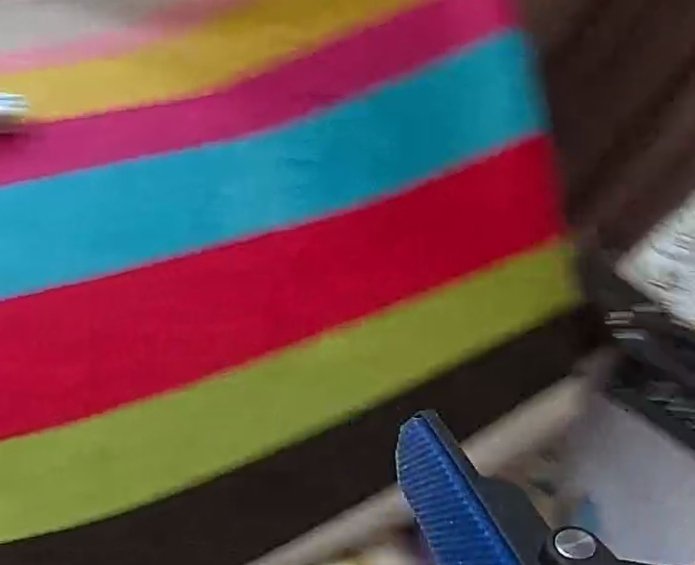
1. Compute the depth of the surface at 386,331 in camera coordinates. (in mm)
322 mm
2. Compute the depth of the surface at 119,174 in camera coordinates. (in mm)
298 mm
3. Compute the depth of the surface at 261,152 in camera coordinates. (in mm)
346 mm
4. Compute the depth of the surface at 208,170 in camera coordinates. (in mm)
323 mm
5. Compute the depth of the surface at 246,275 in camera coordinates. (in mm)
301 mm
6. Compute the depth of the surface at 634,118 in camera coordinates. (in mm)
780 mm
